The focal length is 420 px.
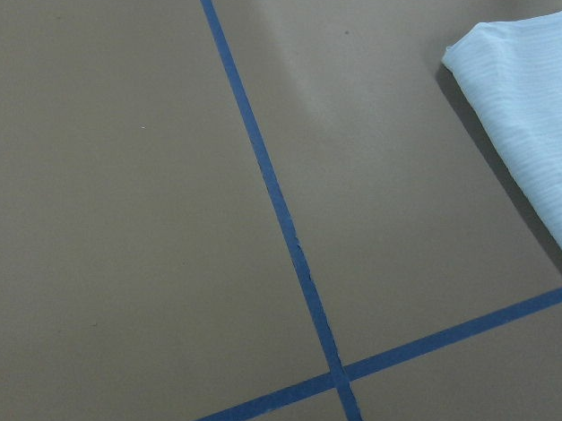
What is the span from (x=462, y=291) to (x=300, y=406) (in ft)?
0.47

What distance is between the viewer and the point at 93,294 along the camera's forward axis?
0.933ft

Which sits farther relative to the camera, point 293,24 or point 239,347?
point 293,24

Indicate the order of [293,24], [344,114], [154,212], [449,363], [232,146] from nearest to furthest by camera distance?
[449,363], [154,212], [232,146], [344,114], [293,24]

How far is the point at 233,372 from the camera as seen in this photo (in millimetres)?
271

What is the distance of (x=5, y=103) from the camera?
13.35 inches

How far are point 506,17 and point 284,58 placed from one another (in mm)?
251

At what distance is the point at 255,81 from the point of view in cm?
36.9

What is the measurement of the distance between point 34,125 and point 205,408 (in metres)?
0.25

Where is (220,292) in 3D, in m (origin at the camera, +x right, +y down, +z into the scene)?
(-0.043, 0.057, 0.291)

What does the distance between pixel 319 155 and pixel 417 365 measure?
0.17 meters

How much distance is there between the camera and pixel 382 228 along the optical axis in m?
0.32

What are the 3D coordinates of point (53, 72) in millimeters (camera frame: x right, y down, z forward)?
(-194, -118, 355)

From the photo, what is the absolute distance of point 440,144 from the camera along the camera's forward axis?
0.36m

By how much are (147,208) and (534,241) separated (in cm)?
30.3

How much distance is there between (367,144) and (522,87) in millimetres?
170

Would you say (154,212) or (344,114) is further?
(344,114)

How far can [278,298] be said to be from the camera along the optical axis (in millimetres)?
293

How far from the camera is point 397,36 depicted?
0.41 m

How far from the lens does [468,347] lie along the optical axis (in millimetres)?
291

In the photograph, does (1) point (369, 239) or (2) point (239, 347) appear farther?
(1) point (369, 239)

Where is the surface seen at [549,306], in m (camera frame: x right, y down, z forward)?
(0.199, 0.072, 0.308)

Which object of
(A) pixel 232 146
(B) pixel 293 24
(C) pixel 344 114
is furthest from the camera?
(B) pixel 293 24
